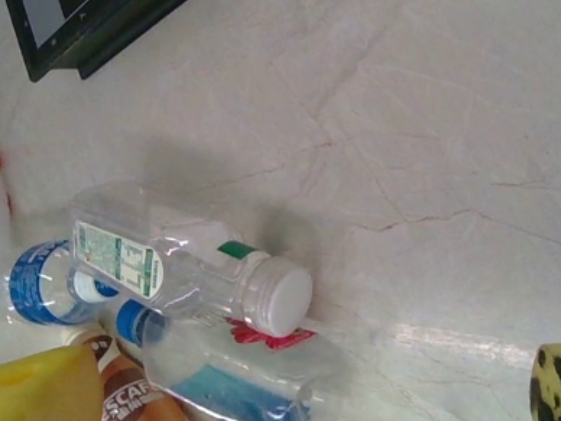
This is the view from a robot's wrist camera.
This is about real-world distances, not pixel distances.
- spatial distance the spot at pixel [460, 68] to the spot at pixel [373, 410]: 19.3 cm
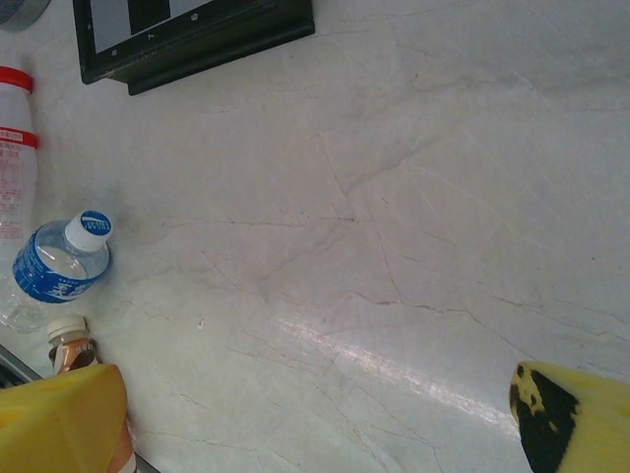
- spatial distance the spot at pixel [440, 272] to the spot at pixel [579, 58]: 12.0 cm
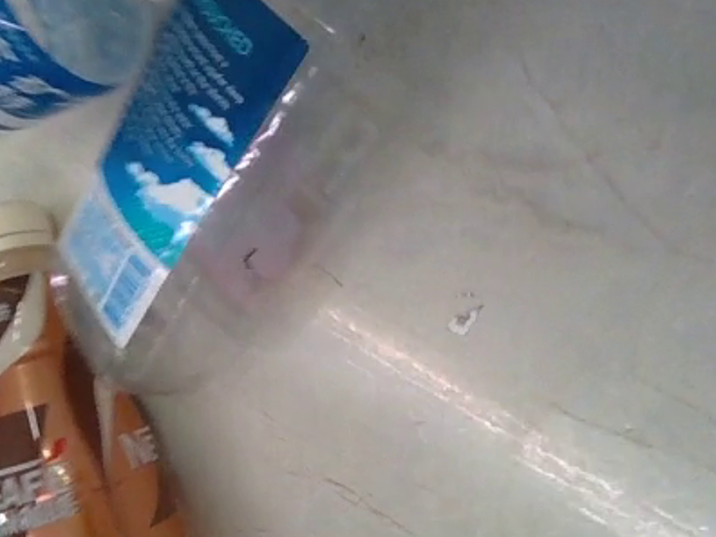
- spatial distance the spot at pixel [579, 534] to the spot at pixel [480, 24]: 13.9 cm
